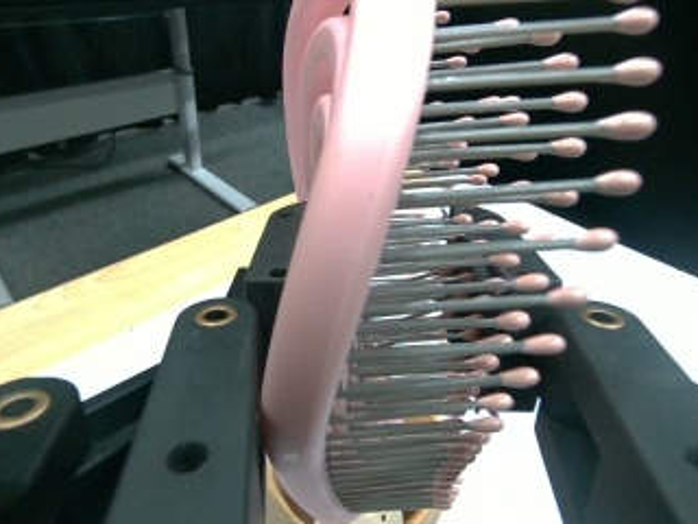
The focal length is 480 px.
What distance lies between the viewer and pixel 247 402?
0.199 ft

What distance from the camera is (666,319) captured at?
0.379 metres

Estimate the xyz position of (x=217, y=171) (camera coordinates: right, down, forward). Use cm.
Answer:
(-51.7, -35.4, 185.5)

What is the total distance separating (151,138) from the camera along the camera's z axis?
6.791 feet

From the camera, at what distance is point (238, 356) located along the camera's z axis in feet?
0.225

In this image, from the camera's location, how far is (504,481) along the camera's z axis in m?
0.261

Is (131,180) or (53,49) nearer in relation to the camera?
(53,49)

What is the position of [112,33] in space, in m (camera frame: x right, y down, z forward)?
(-0.797, -0.767, 1.585)

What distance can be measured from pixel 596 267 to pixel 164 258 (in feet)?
1.268

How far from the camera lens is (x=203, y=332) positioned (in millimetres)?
74

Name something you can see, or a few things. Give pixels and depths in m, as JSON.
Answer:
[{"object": "pink hairbrush", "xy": [358, 219], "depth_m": 0.056}]

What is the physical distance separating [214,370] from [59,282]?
4.832 feet

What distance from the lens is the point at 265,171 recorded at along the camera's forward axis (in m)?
1.894

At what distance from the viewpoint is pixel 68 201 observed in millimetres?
1627

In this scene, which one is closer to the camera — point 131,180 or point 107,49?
point 107,49

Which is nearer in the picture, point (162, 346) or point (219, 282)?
point (162, 346)

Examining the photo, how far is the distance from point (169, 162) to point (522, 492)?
1.883 metres

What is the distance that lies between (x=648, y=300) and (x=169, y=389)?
1.425ft
